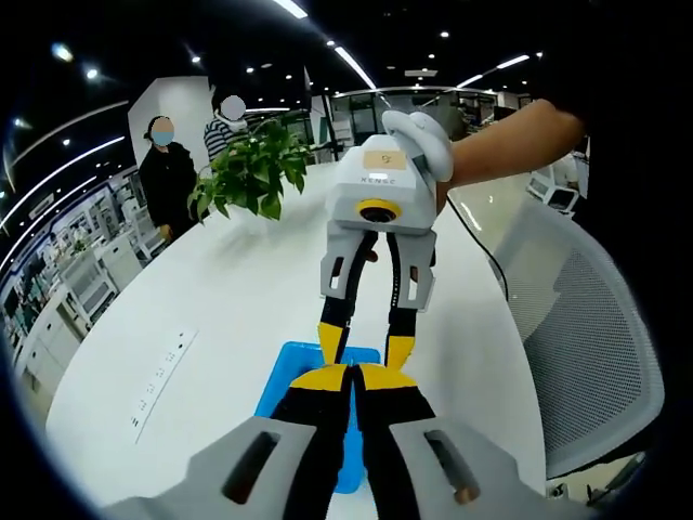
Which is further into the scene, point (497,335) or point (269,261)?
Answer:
point (269,261)
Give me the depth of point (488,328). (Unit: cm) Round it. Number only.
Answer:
29
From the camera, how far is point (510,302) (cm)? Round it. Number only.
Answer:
35
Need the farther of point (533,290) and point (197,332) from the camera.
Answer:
point (197,332)
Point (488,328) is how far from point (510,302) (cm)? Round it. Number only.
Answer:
11
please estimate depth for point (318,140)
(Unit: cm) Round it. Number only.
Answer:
179
